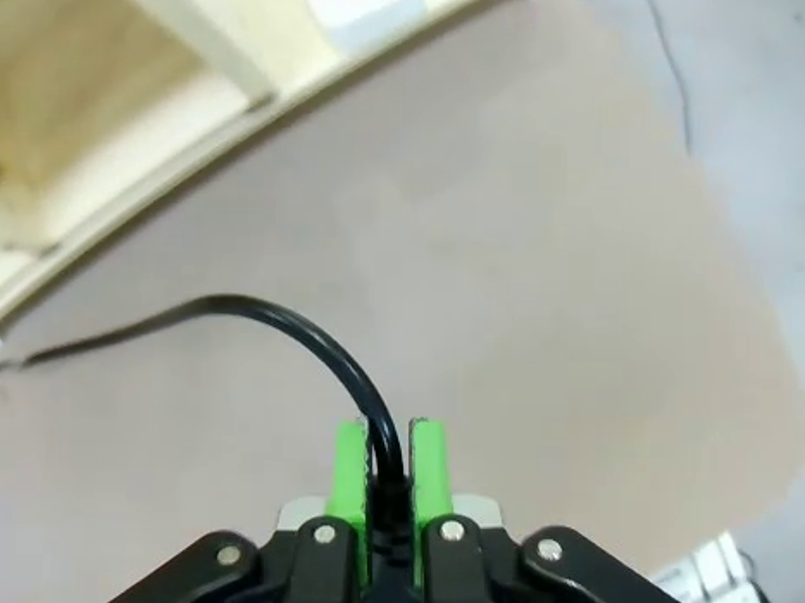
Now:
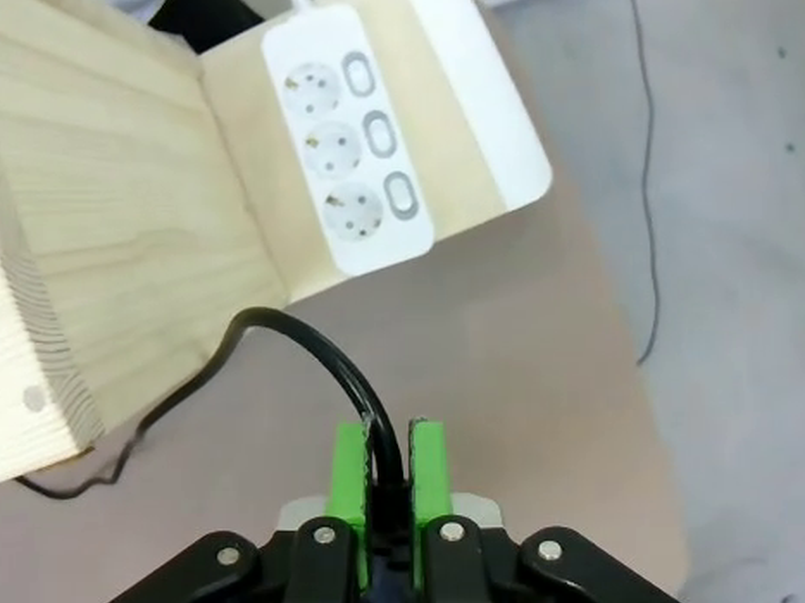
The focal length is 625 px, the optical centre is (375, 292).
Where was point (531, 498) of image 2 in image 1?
[600, 331]
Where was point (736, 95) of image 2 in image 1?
[764, 64]
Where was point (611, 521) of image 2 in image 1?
[704, 355]
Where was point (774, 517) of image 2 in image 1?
out of view
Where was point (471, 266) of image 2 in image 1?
[480, 67]
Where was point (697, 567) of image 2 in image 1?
out of view
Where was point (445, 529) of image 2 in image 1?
on the gripper
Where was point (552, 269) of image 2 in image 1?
[568, 60]
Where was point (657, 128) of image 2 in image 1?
[693, 106]
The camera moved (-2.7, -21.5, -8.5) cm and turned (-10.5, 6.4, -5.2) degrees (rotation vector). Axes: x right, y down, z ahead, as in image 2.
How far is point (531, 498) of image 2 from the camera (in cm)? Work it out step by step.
Same point in image 1: (600, 331)
Lens distortion: too large to triangulate
Estimated depth ~ 50.6 cm
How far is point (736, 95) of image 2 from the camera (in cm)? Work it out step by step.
Same point in image 1: (764, 64)
Lens distortion: too large to triangulate
Estimated depth ~ 131.8 cm
